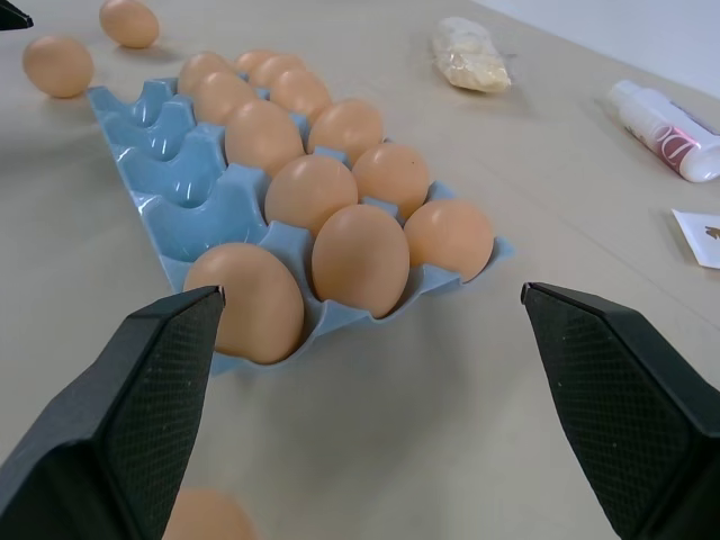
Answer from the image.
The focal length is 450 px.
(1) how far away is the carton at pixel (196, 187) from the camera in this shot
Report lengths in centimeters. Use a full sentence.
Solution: From where the picture was taken, the carton at pixel (196, 187) is about 23.7 centimeters away.
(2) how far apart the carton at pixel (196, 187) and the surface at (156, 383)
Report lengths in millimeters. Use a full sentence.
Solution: The real-world distance between the carton at pixel (196, 187) and the surface at (156, 383) is approximately 187 millimeters.
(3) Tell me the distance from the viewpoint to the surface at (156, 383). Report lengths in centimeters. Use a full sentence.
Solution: Measured from the camera, the surface at (156, 383) is 6.8 centimeters away.
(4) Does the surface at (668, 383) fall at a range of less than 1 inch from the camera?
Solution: no
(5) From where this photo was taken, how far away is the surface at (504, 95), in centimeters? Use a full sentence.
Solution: The surface at (504, 95) has a depth from the camera of 44.8 centimeters.
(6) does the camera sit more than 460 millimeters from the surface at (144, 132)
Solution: no
